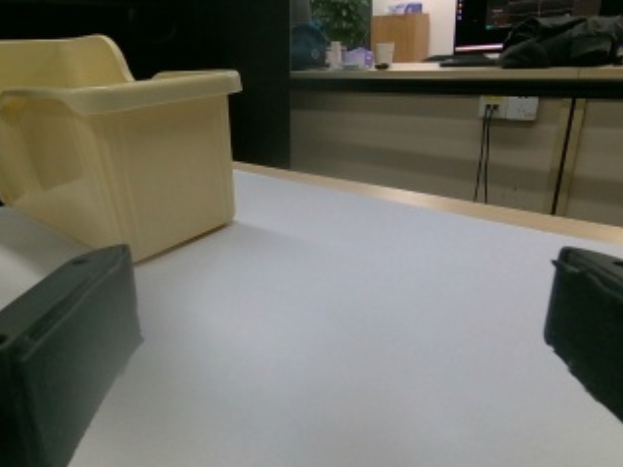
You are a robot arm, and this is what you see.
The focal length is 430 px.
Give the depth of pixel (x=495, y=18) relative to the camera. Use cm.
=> 146.9
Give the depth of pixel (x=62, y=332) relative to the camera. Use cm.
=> 6.3
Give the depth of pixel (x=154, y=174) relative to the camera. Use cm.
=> 36.1
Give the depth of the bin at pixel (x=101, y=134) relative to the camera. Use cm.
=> 32.0
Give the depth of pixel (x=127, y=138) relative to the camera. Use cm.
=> 33.3
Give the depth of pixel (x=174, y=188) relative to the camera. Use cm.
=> 38.0
